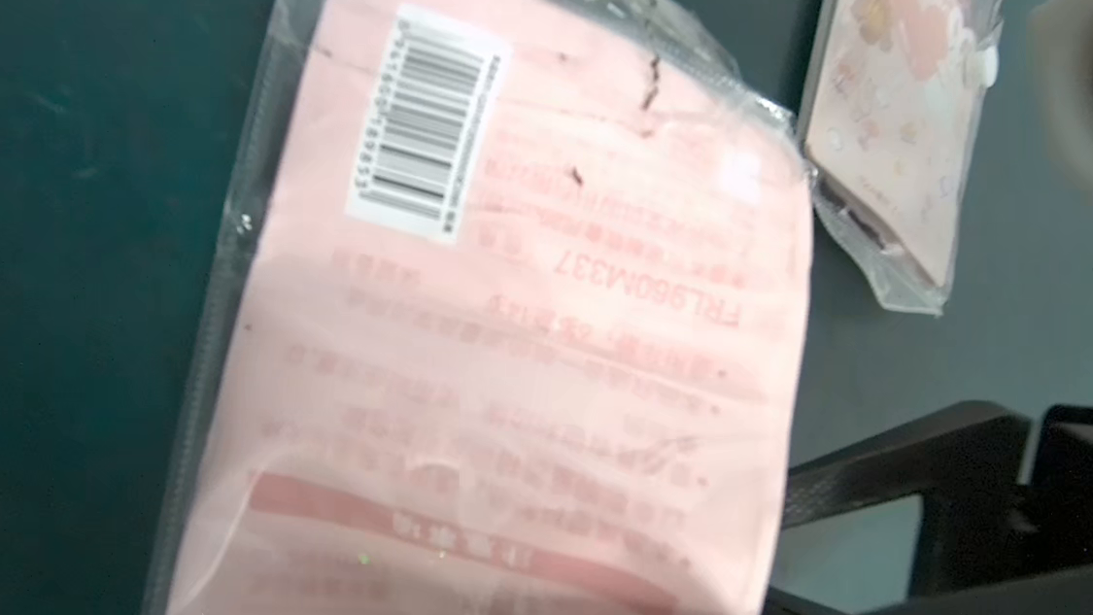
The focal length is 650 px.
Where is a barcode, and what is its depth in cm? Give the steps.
Pixel: (438, 78)
Endpoints: (396, 229), (455, 22)
Size in the image = sqrt((455 - 396)^2 + (229 - 22)^2) = 215 px
Actual size ≈ 2.9 cm
Depth = focal length * actual size / size in the image = 650 * 2.9 / 215 = 8.8 cm
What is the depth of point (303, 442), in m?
0.08
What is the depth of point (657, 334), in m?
0.09
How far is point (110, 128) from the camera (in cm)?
8.7
